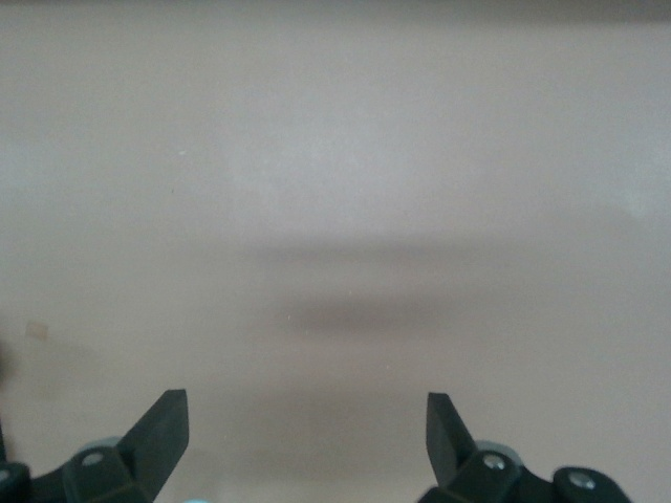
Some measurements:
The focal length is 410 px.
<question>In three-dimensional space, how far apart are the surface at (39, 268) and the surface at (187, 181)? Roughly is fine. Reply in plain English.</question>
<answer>Roughly 24 centimeters in a straight line.</answer>
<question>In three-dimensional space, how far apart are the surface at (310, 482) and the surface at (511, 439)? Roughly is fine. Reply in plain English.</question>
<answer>Roughly 30 centimeters in a straight line.</answer>
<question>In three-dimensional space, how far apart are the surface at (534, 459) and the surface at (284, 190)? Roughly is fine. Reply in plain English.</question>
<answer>Roughly 53 centimeters in a straight line.</answer>
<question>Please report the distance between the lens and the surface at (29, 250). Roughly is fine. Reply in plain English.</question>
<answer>Maybe 55 centimeters.</answer>
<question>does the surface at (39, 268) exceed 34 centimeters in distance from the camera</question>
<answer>Yes</answer>
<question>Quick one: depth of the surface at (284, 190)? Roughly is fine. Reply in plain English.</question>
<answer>Roughly 54 centimeters.</answer>
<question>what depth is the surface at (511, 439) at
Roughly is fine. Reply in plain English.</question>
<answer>That's 59 centimeters.</answer>
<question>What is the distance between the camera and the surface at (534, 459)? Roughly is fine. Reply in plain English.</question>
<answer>The surface at (534, 459) sits about 59 centimeters away.</answer>
